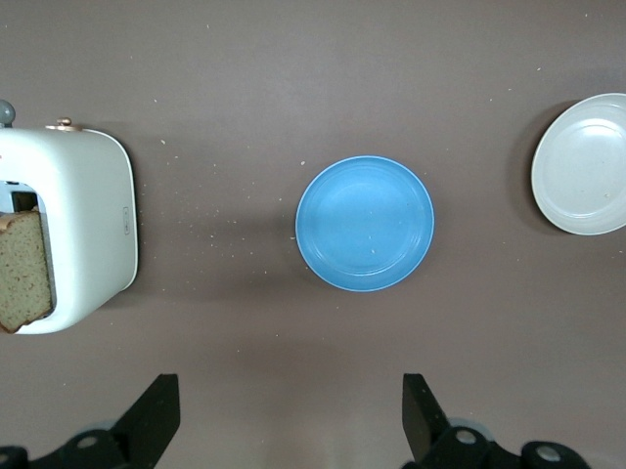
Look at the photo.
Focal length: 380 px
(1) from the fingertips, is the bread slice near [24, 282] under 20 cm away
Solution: no
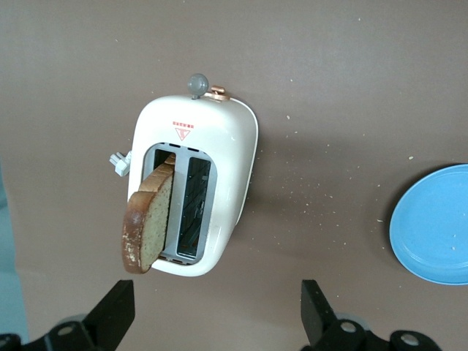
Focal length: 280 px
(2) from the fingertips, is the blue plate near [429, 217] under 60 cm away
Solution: yes
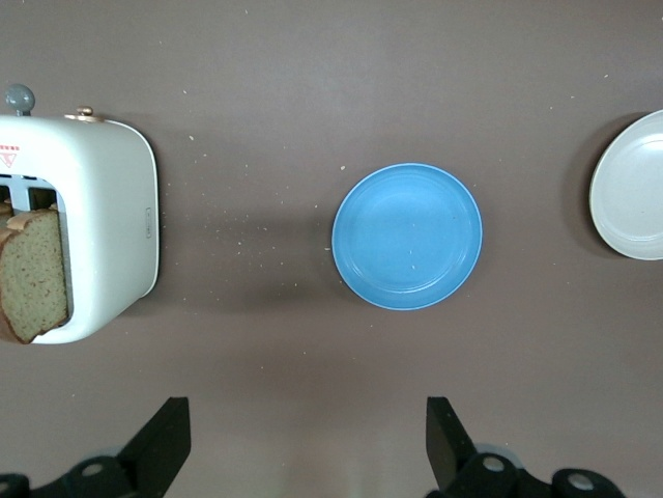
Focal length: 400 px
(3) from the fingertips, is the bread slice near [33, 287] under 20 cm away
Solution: no
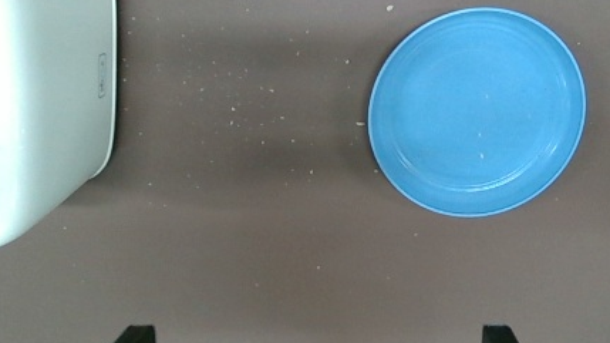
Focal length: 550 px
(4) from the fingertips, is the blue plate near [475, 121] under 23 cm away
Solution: no
